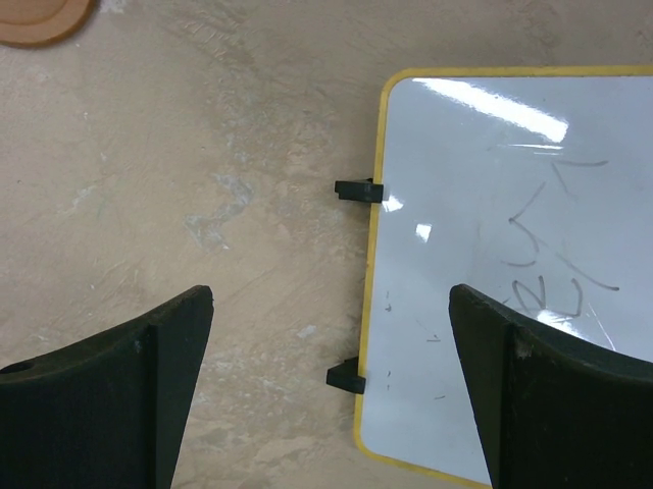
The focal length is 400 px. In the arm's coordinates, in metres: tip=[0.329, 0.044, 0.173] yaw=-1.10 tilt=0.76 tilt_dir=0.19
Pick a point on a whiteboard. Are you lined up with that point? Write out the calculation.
Whiteboard: at (515, 178)
Going straight down, the gripper lands at: (277, 235)
Gap right in the picture ≈ 0.145 m
Gap up in the picture ≈ 0.042 m
Picture right, in the arm's axes = (cos(yaw), sin(yaw)) = (cos(-1.10), sin(-1.10)) = (0.454, -0.891)
Picture up, in the arm's axes = (-sin(yaw), cos(yaw)) = (0.891, 0.454)
Move = gap right × picture right + gap up × picture up = 0.145 × (0.454, -0.891) + 0.042 × (0.891, 0.454) = (0.103, -0.110) m
New position = tip + move = (0.329, 0.044) + (0.103, -0.110) = (0.432, -0.066) m
Distance to move = √(0.103² + (-0.110)²) = 0.151 m
Lined up (within 0.02 m)? 0.151 ≥ 0.02, so no
